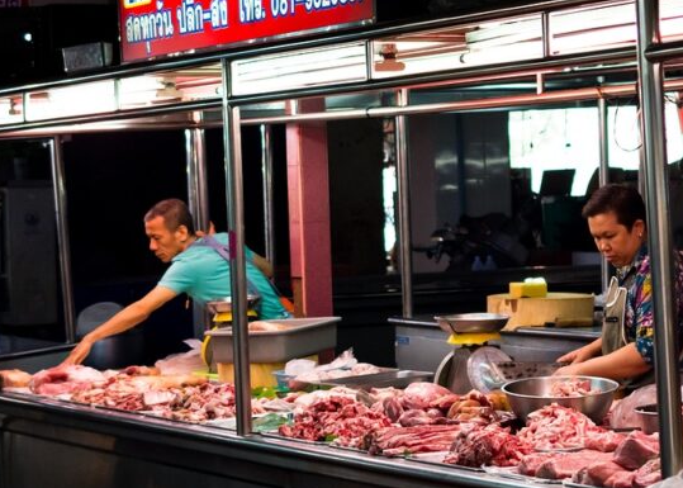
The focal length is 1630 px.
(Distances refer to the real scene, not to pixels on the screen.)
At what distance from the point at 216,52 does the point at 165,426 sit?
157 centimetres

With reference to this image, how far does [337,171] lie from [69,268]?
25.8 feet

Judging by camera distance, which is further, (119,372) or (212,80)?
(119,372)

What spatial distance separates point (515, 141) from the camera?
708 inches

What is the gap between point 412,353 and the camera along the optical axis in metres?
10.1

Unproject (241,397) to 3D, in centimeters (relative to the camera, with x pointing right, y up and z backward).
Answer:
(-38, -58, -618)

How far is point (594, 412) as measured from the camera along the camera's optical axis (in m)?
5.73

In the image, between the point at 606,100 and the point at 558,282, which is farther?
the point at 558,282

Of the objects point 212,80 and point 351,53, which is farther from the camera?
point 212,80

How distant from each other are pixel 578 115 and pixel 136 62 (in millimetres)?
11146

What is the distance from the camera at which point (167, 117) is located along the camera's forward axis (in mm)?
7442

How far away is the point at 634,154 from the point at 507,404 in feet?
25.7

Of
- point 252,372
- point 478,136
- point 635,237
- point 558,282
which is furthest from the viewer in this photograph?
point 478,136

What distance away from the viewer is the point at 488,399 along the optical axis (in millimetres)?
6193

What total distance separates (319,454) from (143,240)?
1226 centimetres

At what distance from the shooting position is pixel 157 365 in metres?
8.43

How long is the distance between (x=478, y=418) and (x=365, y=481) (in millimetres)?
604

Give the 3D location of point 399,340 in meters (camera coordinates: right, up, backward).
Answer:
(0.37, -0.60, -10.19)

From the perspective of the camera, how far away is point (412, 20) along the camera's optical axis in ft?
17.0

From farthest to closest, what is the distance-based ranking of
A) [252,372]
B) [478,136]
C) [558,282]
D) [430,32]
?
[478,136], [558,282], [252,372], [430,32]

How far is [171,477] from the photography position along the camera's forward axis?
6.76 m

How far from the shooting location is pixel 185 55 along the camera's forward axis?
21.6 ft

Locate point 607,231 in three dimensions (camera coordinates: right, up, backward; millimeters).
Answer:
(1048, 50, -6397)
